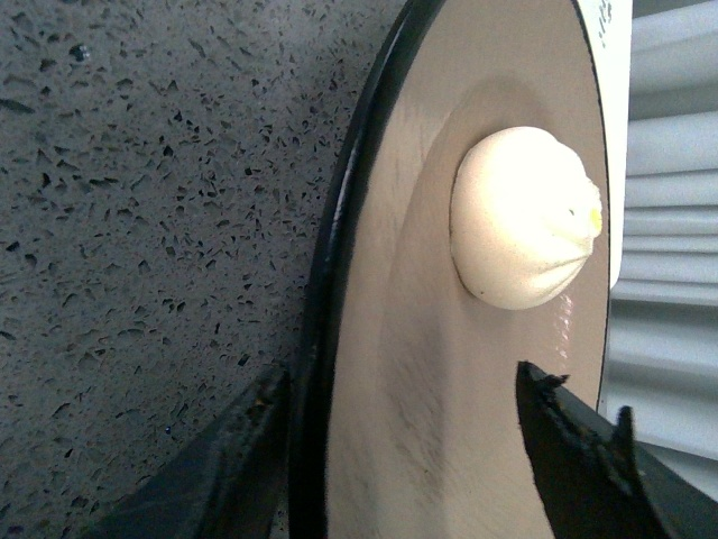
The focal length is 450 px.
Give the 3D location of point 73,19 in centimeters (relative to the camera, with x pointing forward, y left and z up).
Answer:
(7.7, 5.0, 4.5)

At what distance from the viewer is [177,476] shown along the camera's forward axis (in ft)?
0.210

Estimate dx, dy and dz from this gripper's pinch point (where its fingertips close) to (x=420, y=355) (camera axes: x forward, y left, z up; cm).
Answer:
(3.6, -1.1, -0.2)

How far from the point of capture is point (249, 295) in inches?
4.32

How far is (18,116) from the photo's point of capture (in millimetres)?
72

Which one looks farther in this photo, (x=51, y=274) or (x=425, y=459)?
(x=425, y=459)

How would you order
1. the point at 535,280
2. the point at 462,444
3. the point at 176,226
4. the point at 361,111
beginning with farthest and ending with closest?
1. the point at 462,444
2. the point at 535,280
3. the point at 176,226
4. the point at 361,111

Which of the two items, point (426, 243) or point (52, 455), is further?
point (426, 243)

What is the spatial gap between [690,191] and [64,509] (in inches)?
23.51

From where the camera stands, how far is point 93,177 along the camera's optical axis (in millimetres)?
81

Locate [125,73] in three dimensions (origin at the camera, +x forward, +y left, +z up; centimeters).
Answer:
(8.4, 4.5, 3.8)

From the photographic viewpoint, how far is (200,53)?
0.096 metres

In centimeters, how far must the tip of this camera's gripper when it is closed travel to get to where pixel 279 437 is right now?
2.9

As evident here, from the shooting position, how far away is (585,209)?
127 mm

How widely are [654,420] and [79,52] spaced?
0.679m

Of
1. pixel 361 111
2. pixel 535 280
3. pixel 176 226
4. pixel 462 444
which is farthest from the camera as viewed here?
pixel 462 444

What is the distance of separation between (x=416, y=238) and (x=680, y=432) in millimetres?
595

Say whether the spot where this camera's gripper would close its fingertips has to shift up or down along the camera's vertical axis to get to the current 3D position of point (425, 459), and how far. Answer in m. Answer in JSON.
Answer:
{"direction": "down", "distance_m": 0.036}

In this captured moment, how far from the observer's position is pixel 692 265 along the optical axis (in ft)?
1.630

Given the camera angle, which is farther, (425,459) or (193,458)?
(425,459)

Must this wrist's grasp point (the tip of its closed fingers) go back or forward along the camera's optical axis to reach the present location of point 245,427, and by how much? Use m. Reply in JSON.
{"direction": "back", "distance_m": 0.026}

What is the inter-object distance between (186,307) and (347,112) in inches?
2.97

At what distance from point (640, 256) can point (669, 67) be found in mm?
210

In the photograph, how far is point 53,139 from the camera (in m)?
0.076

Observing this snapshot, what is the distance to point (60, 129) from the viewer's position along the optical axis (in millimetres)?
76

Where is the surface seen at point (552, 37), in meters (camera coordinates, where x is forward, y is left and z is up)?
(0.138, -0.060, 0.074)

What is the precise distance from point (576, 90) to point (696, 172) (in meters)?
0.427
